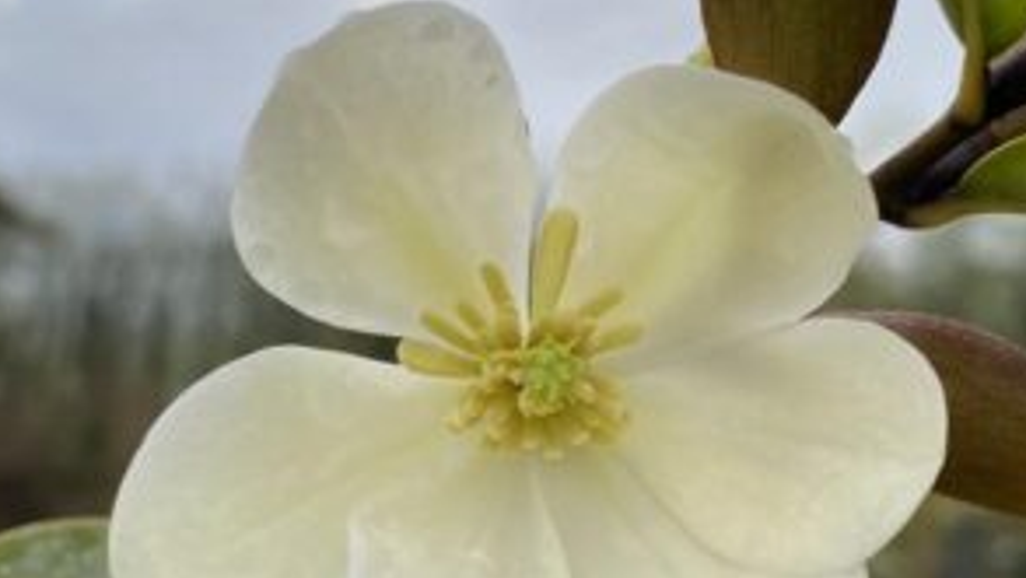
Camera-to-white magnolia flower seen at [541, 397] range? Answer in a sentence.
Answer:
From the viewpoint of this photo, the white magnolia flower seen at [541, 397] is 240 millimeters away.
How far off is the white magnolia flower seen at [541, 397] from the surface at [414, 257]? Answer in a sentence.
Answer:
In the real scene, the surface at [414, 257] and the white magnolia flower seen at [541, 397] are separated by 15 millimeters, point to point.
Where along the depth axis is the surface at [835, 513], counting from the camera? Answer in a sentence.
Answer:
The camera sees the surface at [835, 513] at a depth of 232 millimeters.
depth of the surface at [474, 201]
Answer in a sentence.
Answer:
The image puts the surface at [474, 201] at a depth of 240 millimeters.
What depth would a depth sensor at the camera report for the surface at [821, 299]? Answer in a sentence.
Answer:
Looking through the camera, the surface at [821, 299] is about 235 millimeters away.
Can you estimate how far the surface at [474, 201] is from the surface at [821, 299]? Answer in a sentence.
Answer:
The real-world distance between the surface at [821, 299] and the surface at [474, 201] is approximately 27 millimeters.
i need the depth for the surface at [414, 257]
Answer in a sentence.
Answer:
The distance between the lens and the surface at [414, 257] is 244 millimeters.
